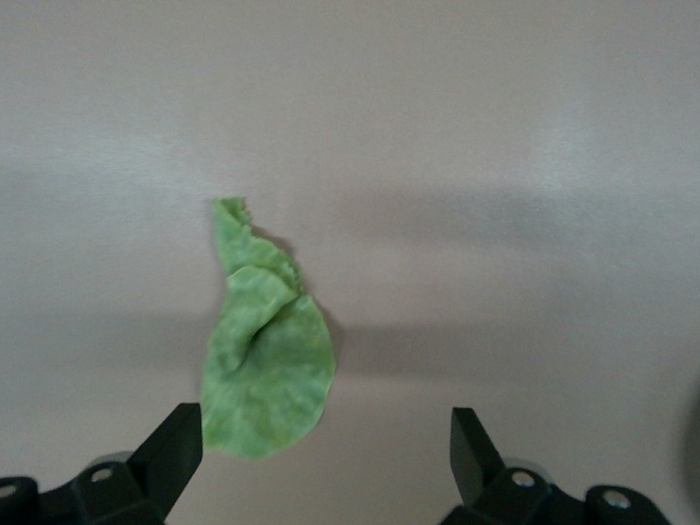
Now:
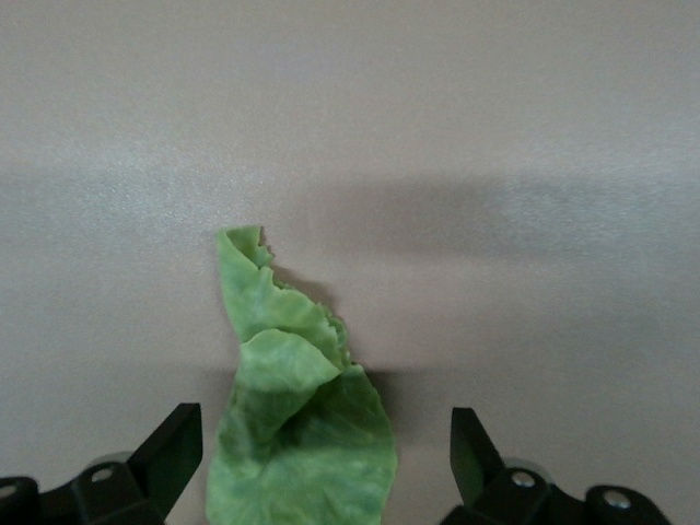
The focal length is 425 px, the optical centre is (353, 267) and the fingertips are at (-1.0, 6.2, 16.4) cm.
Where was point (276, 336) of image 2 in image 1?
[252, 270]
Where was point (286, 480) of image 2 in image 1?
[257, 373]
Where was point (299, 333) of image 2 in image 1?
[267, 268]
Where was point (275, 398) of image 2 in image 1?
[249, 314]
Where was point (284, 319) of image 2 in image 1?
[258, 260]
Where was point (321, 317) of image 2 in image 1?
[283, 260]
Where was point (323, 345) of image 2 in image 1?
[284, 279]
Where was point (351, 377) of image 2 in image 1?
[303, 302]
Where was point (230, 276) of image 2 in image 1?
[221, 230]
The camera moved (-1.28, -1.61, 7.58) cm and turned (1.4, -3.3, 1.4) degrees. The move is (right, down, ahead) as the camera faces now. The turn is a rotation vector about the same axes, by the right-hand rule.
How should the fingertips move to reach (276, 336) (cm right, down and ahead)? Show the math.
In image 1: (252, 270)
Lens distortion: small
With the camera's turn undone = (252, 270) rotated by (-1.4, 3.3, -1.4) degrees = (278, 282)
Disparity in y = 282 - 336 = -54 px
Pixels from centre = 282 - 267 = 15 px
Depth = (focal length * move down - pixels from centre * move ahead) / disparity = (425 * (-1.61) - 15 * 7.58) / (-54) = (-684.25 - 113.7) / (-54) = -797.95 / (-54) = 14.8 cm
Right of the camera = (x - centre x) * depth / focal length = (276 - 353) * 14.8 / 425 = -2.7 cm
Down from the camera = (y - centre y) * depth / focal length = (336 - 267) * 14.8 / 425 = 2.4 cm
From the fingertips = (right, down, depth) - fingertips = (-2.7, 2.4, 14.8) - (-1.0, 6.2, 16.4) = (-1.7, -3.8, -1.6) cm
Between the fingers? no
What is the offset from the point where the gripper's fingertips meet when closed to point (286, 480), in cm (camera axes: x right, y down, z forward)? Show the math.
In image 1: (257, 373)
Lens distortion: small
With the camera's turn undone = (257, 373) rotated by (-1.4, 3.3, -1.4) degrees = (285, 385)
Disparity in y = 385 - 480 = -95 px
Pixels from centre = 385 - 267 = 118 px
Depth = (focal length * move down - pixels from centre * move ahead) / disparity = (425 * (-1.61) - 118 * 7.58) / (-95) = (-684.25 - 894.44) / (-95) = -1578.69 / (-95) = 16.6 cm
Right of the camera = (x - centre x) * depth / focal length = (286 - 353) * 16.6 / 425 = -2.6 cm
Down from the camera = (y - centre y) * depth / focal length = (480 - 267) * 16.6 / 425 = 8.3 cm
From the fingertips = (right, down, depth) - fingertips = (-2.6, 8.3, 16.6) - (-1.0, 6.2, 16.4) = (-1.6, 2.1, 0.2) cm
Between the fingers? no
